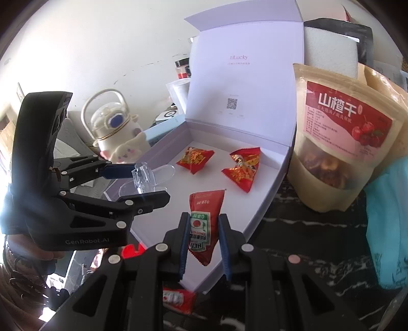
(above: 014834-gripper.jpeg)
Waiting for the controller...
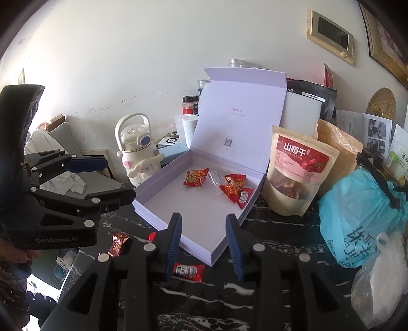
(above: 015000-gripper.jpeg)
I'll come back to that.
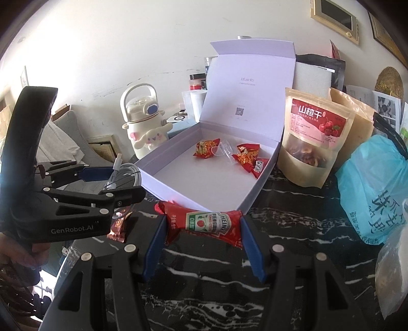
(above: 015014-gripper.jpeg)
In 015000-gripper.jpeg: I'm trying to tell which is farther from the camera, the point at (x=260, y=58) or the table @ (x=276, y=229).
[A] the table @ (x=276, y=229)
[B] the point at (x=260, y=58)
B
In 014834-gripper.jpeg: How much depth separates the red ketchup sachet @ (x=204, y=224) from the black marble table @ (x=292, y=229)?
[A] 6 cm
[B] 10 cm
A
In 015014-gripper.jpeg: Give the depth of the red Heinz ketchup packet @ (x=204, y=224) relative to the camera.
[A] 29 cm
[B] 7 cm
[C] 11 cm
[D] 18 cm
C
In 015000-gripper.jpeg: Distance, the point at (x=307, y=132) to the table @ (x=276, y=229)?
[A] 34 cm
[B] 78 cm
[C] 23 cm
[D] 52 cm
C
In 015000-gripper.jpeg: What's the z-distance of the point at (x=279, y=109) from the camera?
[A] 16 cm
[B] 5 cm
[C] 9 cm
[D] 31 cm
D
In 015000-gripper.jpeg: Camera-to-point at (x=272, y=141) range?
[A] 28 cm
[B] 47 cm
A
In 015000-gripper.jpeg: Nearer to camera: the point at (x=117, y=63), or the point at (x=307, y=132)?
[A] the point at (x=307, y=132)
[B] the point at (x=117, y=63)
A
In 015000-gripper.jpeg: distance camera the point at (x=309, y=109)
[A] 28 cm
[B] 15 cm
A
